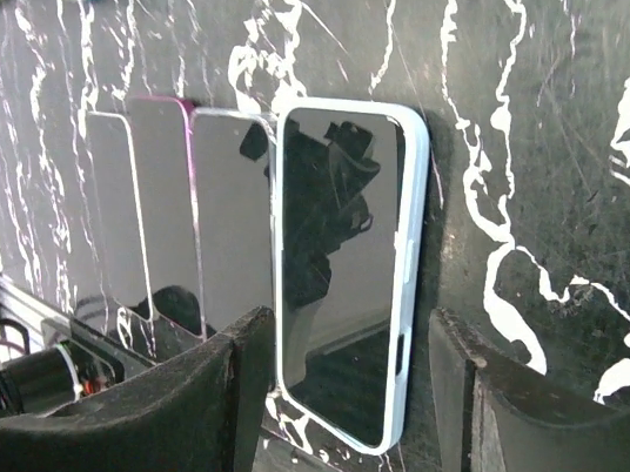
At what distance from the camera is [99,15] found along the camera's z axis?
0.37 meters

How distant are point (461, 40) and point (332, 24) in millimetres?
64

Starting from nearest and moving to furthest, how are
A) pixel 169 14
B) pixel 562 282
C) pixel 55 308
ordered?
pixel 562 282
pixel 169 14
pixel 55 308

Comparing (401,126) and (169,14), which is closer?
(401,126)

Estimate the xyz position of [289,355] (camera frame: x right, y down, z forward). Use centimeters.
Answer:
(-1.2, 6.0, 25.8)

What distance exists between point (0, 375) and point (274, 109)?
0.41 meters

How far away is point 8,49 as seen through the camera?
52.5 cm

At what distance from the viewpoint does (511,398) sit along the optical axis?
75 millimetres

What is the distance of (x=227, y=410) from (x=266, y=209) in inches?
6.15

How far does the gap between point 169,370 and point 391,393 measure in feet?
0.44

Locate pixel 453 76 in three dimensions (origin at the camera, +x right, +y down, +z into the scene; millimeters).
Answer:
(49, -56, 176)

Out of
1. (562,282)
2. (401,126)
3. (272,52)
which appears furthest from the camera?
(272,52)

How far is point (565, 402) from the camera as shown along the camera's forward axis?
7.3cm

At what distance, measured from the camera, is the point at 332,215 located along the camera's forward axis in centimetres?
21.9

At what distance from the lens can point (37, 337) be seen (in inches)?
26.30

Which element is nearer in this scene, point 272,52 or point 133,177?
point 272,52

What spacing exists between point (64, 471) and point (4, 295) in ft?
2.65

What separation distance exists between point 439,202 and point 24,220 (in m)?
0.55

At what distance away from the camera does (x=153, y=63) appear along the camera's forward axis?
328 mm

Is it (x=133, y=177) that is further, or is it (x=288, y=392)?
(x=133, y=177)

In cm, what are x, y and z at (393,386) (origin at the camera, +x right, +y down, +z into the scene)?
(3.3, 6.3, 20.9)

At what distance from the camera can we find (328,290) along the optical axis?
0.752ft

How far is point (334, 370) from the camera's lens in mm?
235
